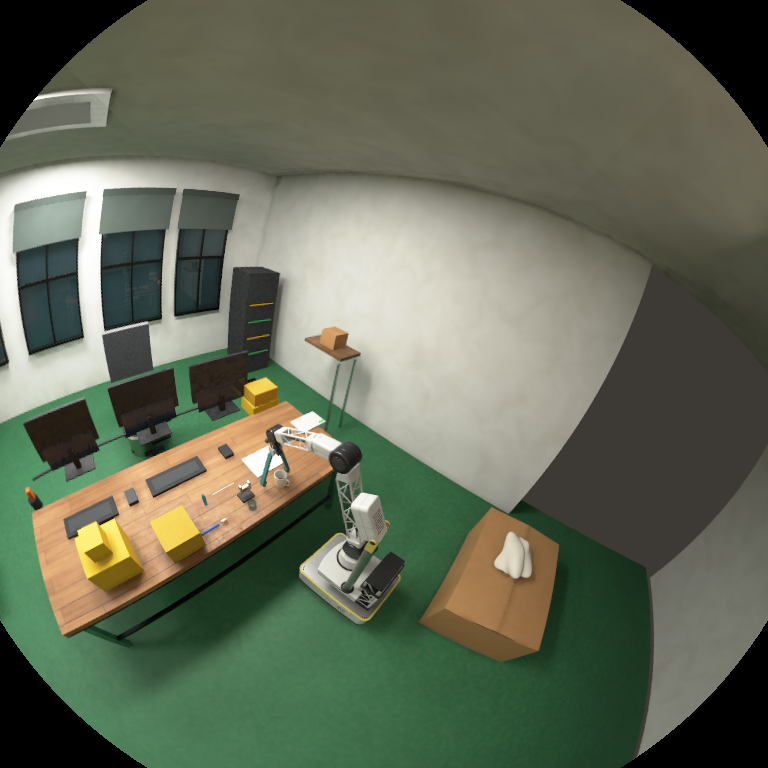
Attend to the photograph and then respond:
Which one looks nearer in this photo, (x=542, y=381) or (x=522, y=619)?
(x=522, y=619)

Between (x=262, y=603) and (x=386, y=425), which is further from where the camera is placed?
(x=386, y=425)

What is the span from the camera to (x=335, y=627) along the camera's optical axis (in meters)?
1.471

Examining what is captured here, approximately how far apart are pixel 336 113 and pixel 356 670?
12.988 ft

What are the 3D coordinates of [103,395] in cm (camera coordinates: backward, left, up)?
(-243.2, 406.9, -16.7)

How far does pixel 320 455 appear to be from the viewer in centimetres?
129.1

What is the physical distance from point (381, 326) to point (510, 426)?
6.269 feet

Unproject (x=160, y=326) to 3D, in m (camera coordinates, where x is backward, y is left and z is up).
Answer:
(-3.230, 3.551, 0.914)

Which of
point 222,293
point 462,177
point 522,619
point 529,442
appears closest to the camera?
point 522,619

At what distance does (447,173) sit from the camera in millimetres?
2021

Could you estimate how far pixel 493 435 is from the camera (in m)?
2.859

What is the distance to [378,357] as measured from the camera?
134.80 inches

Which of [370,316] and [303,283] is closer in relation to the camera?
[370,316]

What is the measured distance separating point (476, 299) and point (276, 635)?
136.40 inches

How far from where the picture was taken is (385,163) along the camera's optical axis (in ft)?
7.213

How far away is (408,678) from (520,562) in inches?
50.85

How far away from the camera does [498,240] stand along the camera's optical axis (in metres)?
2.260

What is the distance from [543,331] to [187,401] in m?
4.399

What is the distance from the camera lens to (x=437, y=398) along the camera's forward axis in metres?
3.129

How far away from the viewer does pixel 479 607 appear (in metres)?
1.414

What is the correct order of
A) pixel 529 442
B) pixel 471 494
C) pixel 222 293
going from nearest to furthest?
pixel 529 442, pixel 471 494, pixel 222 293

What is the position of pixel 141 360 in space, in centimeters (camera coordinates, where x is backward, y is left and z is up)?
(-197.2, 245.4, 23.8)

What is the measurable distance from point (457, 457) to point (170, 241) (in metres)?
5.035
